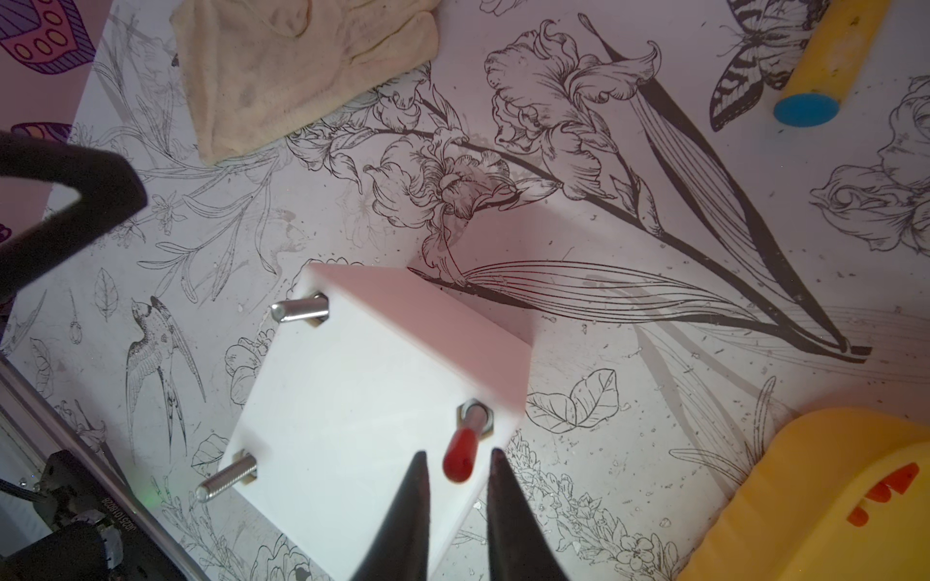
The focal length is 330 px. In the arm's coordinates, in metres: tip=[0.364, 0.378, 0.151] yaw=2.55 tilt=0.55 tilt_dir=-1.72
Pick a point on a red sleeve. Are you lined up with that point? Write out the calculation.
Red sleeve: at (459, 460)
Spot straight below the gripper: (458, 471)
Gap right in the picture ≈ 0.000 m
Gap up in the picture ≈ 0.004 m
Picture right, in the arm's axes = (cos(yaw), sin(yaw)) = (cos(2.55), sin(2.55)) = (-0.830, 0.558)
Picture up, in the arm's axes = (-sin(yaw), cos(yaw)) = (-0.558, -0.830)
Move = gap right × picture right + gap up × picture up = 0.000 × (-0.830, 0.558) + 0.004 × (-0.558, -0.830) = (-0.002, -0.003) m
Target = tip + move = (0.364, 0.378) + (-0.002, -0.003) = (0.362, 0.375) m
Distance to move = √((-0.002)² + (-0.003)²) = 0.004 m
Lined up (within 0.02 m)? 0.004 < 0.02, so yes
